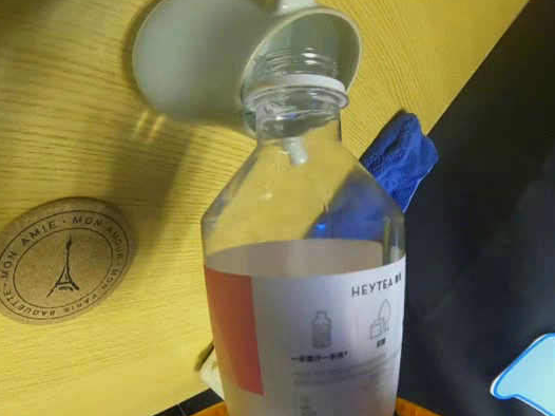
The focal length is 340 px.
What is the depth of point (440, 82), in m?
0.379
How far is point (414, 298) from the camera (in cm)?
50.8
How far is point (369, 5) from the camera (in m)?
0.199
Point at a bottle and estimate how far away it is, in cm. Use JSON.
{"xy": [301, 225], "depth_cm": 8.0}
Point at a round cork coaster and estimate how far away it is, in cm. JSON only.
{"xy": [57, 257], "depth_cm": 14.3}
